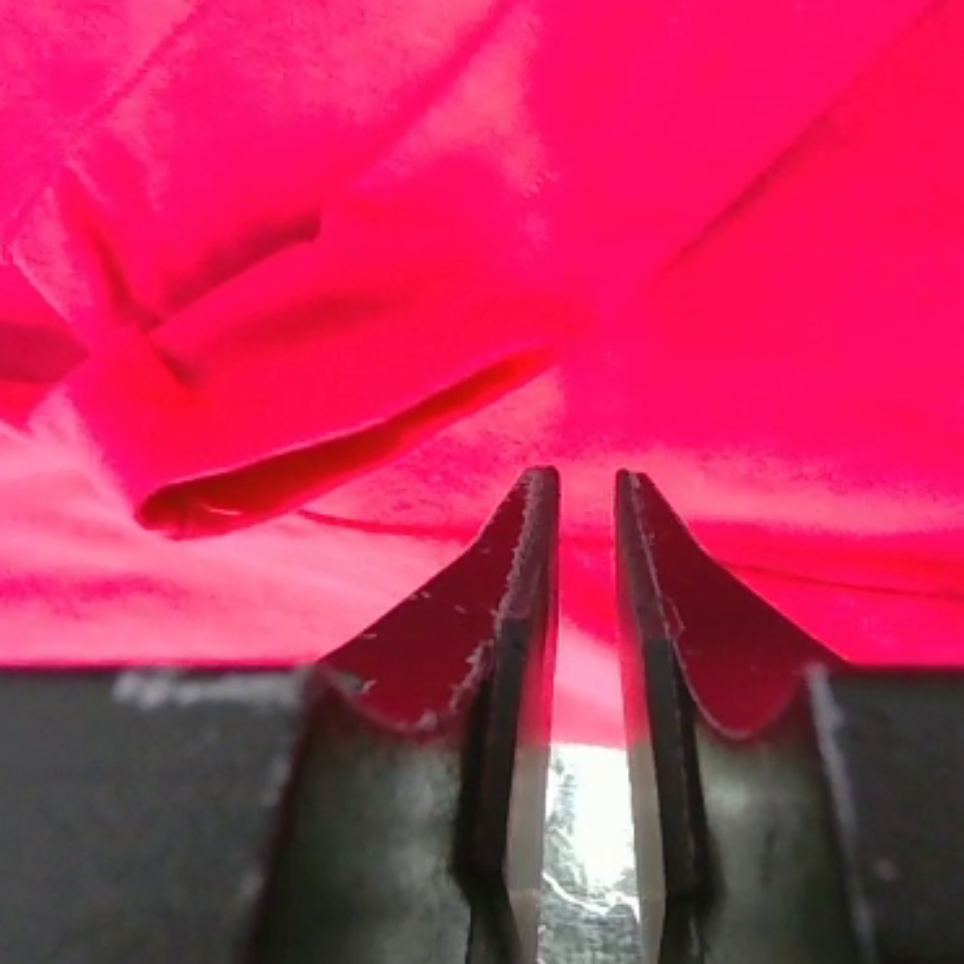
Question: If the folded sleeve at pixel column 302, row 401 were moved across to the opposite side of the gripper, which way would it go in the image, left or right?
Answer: right

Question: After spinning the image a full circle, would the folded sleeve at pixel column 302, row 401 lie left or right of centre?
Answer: left

